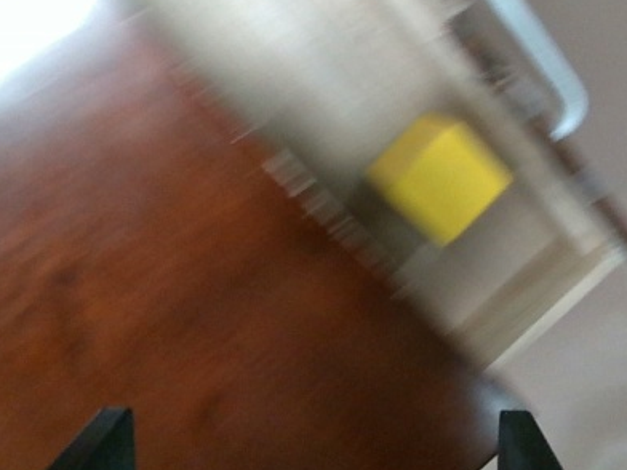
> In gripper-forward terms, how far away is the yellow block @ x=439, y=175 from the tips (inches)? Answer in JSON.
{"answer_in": 6.8}
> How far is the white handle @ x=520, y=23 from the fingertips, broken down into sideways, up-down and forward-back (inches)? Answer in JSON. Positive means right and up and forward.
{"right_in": 5.4, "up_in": 6.5, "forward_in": 13.1}
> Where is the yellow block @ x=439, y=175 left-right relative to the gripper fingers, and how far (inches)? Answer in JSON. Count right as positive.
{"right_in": 2.1}
